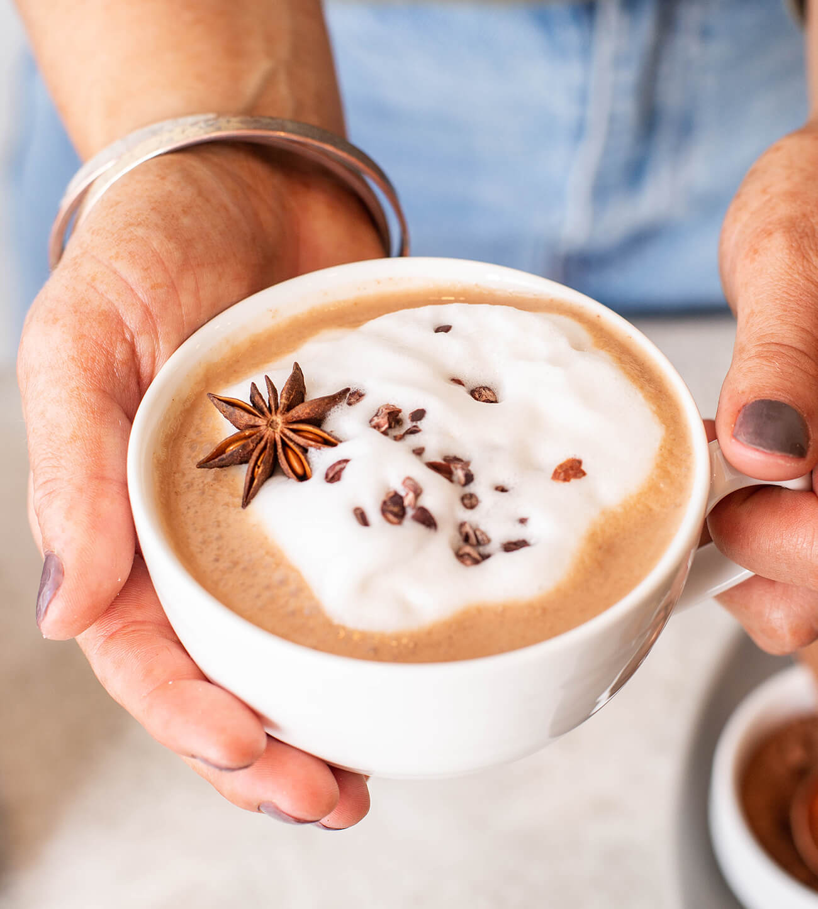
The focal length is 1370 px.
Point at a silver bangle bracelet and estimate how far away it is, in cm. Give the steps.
Position in the image: (228, 130)
Edge pixels: (75, 173), (375, 165)
Size in pixels = √((375 - 75)² + (173 - 165)²) = 300 px
Real size ≈ 7.0 cm
Distance from the camera = focal length · real size / size in pixels = 1370 · 7.0 / 300 = 32.0 cm
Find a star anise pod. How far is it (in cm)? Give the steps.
Position in the image: (273, 432)
Edge pixels: (197, 466), (348, 388)
Size in pixels = √((348 - 197)² + (466 - 388)²) = 170 px
Real size ≈ 3.0 cm
Distance from the camera = focal length · real size / size in pixels = 1370 · 3.0 / 170 = 24.2 cm
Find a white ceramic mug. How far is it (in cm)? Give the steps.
Position in the image: (422, 694)
Edge pixels: (133, 460), (630, 672)
Size in pixels = √((630 - 133)² + (672 - 460)²) = 540 px
Real size ≈ 8.9 cm
Distance from the camera = focal length · real size / size in pixels = 1370 · 8.9 / 540 = 22.6 cm
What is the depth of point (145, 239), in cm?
28.7
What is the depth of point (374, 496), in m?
0.228
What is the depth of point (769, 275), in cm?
28.5
